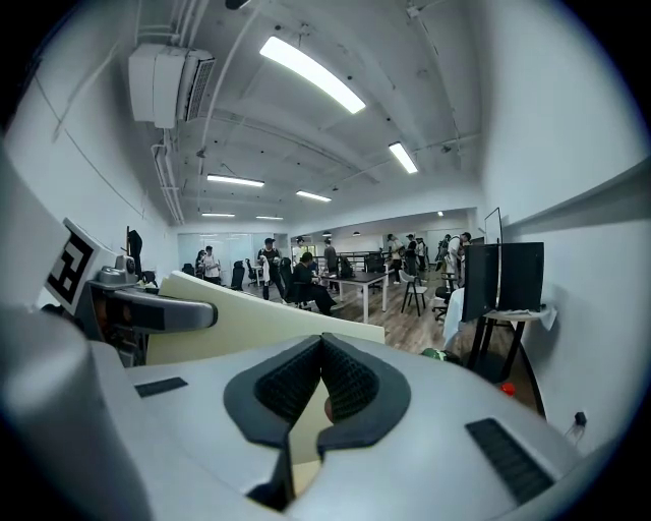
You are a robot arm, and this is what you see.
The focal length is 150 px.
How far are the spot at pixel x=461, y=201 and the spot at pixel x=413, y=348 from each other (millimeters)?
3666
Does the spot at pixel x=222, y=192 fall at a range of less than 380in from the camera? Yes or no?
Yes
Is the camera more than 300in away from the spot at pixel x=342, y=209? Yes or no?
No
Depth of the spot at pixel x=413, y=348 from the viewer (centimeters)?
155.5
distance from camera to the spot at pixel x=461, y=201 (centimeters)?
292.6
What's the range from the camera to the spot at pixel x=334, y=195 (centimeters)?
574.2
